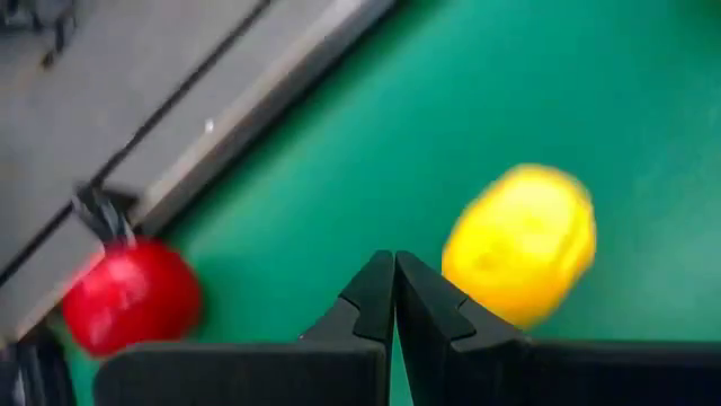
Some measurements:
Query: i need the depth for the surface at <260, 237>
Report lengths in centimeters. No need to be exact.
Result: About 23 centimeters.
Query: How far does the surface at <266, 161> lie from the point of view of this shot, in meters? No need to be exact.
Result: Somewhere near 0.24 meters.
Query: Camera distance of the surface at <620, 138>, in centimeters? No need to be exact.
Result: The surface at <620, 138> sits about 17 centimeters away.
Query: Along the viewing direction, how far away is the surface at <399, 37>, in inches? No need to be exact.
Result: Looks like 9 inches.
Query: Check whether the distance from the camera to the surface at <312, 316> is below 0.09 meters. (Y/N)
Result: N
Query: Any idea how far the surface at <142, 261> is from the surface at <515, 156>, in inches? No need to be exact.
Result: Just about 8 inches.
